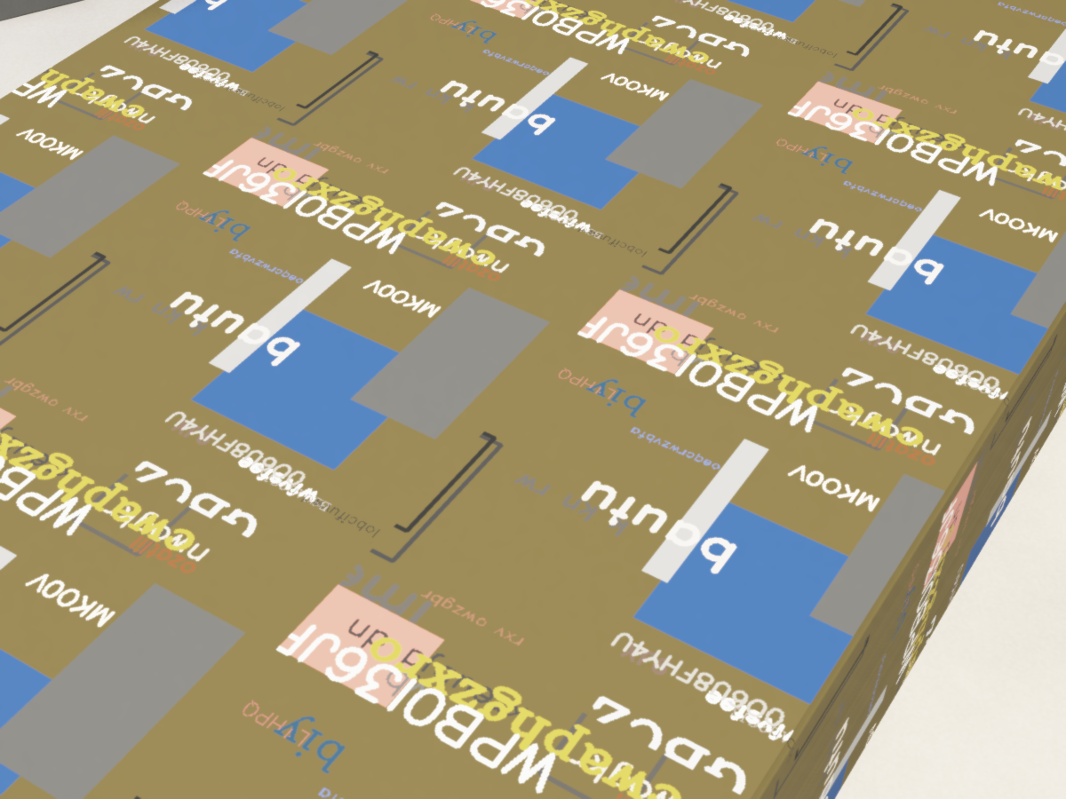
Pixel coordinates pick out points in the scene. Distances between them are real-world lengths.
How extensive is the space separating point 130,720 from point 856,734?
111mm

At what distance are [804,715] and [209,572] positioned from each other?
81mm

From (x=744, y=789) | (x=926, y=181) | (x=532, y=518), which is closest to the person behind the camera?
(x=744, y=789)

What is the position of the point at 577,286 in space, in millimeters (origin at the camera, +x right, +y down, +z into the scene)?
(7, -19, 281)

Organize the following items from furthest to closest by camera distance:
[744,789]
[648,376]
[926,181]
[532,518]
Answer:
[926,181]
[648,376]
[532,518]
[744,789]

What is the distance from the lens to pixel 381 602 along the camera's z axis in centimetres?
23.0

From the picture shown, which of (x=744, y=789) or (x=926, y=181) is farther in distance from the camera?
(x=926, y=181)

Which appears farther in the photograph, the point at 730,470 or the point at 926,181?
the point at 926,181

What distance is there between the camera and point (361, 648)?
0.225 m

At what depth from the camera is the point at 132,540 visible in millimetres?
237

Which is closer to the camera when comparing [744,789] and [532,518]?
[744,789]

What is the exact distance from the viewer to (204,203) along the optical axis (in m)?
0.294

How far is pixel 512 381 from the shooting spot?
26.4 centimetres

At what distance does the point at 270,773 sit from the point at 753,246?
12.8 cm

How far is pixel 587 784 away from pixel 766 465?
6.2 cm

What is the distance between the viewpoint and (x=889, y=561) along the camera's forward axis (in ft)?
0.784

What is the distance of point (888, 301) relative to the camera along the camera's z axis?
0.281 m

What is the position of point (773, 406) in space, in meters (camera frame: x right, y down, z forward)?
(0.037, 0.001, 0.262)

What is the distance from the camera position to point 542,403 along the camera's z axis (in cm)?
26.0

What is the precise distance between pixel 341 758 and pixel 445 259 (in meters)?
0.100

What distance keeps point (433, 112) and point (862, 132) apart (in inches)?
3.12

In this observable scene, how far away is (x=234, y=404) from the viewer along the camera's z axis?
25.8 centimetres

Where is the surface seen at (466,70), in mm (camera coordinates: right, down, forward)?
(-13, -63, 328)
